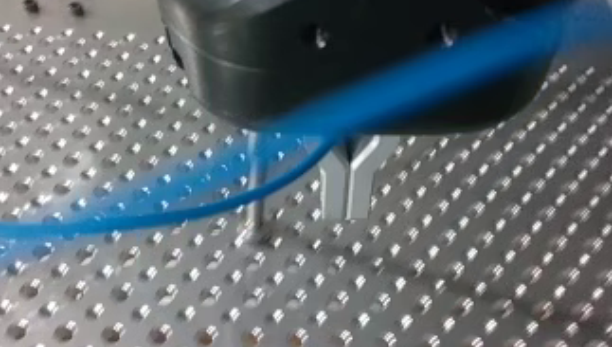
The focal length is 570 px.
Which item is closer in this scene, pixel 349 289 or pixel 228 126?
pixel 349 289

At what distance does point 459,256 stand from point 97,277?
0.573 ft

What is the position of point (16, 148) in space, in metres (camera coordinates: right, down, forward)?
(-0.155, -0.013, 0.309)

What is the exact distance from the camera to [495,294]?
277mm

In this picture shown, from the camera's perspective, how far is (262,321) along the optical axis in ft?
0.844

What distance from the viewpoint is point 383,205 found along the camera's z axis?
0.307 m

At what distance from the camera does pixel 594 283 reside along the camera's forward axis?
0.287 meters

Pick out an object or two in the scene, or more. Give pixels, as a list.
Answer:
- post [254,179]

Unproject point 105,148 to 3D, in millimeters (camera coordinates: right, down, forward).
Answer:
(-111, -14, 317)

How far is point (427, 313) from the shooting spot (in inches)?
10.50

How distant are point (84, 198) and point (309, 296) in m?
0.126

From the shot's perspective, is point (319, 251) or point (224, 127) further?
point (224, 127)

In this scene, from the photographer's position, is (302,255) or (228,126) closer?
(302,255)

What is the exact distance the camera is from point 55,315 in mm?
251

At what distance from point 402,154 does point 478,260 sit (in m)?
0.077

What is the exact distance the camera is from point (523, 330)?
0.873ft

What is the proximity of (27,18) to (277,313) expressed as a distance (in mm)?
273

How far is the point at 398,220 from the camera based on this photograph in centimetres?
30.1
